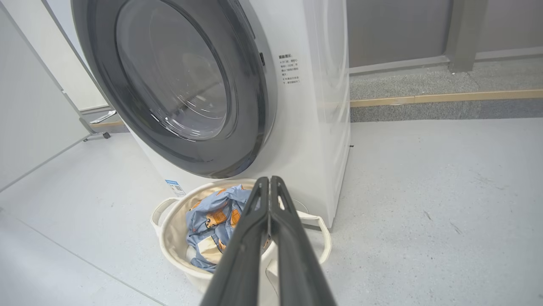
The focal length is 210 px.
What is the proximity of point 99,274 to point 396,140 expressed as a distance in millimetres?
1201

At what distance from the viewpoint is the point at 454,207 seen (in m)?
0.55

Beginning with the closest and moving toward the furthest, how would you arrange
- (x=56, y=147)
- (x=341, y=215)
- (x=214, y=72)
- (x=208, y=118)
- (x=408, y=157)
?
1. (x=214, y=72)
2. (x=208, y=118)
3. (x=341, y=215)
4. (x=408, y=157)
5. (x=56, y=147)

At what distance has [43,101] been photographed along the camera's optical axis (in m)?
1.59

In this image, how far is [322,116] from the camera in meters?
0.41

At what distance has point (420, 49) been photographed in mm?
1018

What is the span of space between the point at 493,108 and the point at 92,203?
1.87 meters

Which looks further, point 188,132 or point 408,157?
point 408,157

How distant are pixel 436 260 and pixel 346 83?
533mm

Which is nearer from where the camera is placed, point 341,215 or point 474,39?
point 341,215

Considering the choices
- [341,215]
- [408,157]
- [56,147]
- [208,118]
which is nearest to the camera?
[208,118]

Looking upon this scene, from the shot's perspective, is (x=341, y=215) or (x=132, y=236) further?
(x=132, y=236)

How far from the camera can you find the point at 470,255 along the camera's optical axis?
0.44 m

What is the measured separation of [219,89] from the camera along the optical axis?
45.2 cm

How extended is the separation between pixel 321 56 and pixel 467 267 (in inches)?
21.25

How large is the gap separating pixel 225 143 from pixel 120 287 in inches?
22.97

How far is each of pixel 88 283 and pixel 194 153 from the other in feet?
1.99

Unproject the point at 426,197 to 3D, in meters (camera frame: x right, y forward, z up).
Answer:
(0.460, 0.597, -0.133)

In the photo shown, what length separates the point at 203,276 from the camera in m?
0.34

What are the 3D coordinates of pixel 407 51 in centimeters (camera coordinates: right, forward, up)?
(70.7, 104.2, 51.5)

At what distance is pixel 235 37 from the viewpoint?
0.29m

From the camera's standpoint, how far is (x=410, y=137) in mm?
837

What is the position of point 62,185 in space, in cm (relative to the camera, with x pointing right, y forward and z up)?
(-136.8, 132.0, -22.4)
